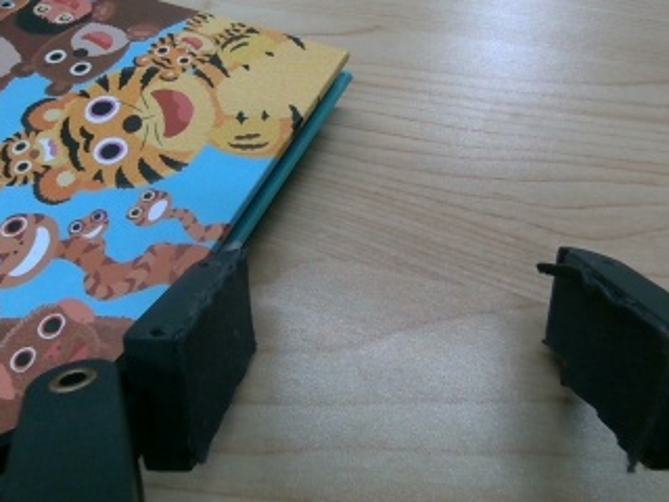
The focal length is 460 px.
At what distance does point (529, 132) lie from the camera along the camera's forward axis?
13.3 cm

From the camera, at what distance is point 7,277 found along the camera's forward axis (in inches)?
3.74

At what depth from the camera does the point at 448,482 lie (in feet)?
0.286

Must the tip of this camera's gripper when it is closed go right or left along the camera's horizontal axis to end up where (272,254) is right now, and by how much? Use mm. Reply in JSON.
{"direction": "left", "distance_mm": 31}

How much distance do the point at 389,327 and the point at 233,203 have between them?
0.045 metres

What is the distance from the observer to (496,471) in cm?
8.8

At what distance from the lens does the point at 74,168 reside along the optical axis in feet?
0.357

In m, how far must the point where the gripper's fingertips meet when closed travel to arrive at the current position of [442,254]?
0.013

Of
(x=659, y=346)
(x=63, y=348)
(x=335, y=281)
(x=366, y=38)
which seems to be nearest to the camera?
(x=659, y=346)

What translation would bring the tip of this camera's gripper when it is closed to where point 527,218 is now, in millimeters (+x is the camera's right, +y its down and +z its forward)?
(36, -15, 6)

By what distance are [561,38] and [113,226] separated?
0.507 feet

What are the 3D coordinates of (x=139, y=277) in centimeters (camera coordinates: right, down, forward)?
(-3.9, 0.5, 9.3)

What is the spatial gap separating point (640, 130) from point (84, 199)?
5.98 inches

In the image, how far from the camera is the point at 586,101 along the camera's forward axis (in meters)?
0.138

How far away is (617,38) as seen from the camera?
0.152 metres

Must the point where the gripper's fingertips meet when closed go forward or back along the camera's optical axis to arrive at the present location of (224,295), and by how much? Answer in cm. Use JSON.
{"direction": "back", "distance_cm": 3.7}

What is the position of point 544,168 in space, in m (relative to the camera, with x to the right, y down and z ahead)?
(0.060, -0.024, 0.126)

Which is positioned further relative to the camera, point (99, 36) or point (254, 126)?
point (99, 36)

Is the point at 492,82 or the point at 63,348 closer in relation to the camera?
the point at 63,348

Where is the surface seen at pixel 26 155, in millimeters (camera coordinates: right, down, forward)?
(-73, -23, 112)

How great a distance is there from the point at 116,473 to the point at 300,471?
0.167 feet

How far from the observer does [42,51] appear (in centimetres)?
13.2

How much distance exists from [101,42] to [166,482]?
117 mm

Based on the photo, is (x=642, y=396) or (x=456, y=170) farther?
(x=456, y=170)

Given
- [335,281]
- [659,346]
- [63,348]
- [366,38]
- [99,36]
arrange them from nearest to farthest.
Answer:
1. [659,346]
2. [63,348]
3. [335,281]
4. [99,36]
5. [366,38]

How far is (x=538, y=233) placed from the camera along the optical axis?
115 millimetres

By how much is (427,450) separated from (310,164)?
3.22 inches
